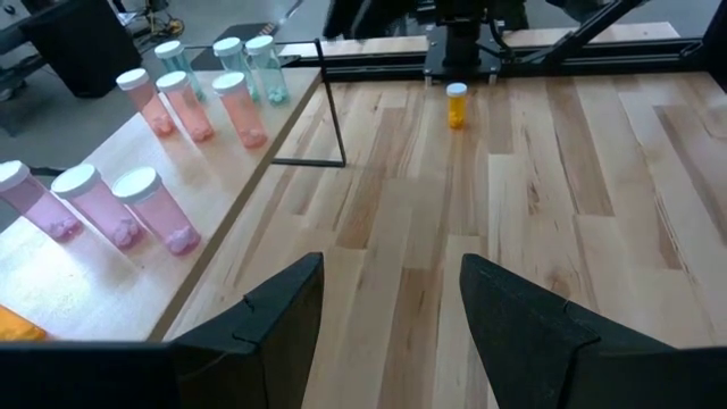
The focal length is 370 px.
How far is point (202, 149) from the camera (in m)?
0.333
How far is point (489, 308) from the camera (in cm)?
8.8
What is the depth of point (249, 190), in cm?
29.6
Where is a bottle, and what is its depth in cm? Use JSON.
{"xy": [80, 186], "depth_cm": 22.3}
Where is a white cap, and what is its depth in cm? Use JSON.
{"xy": [140, 182], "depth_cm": 21.3}
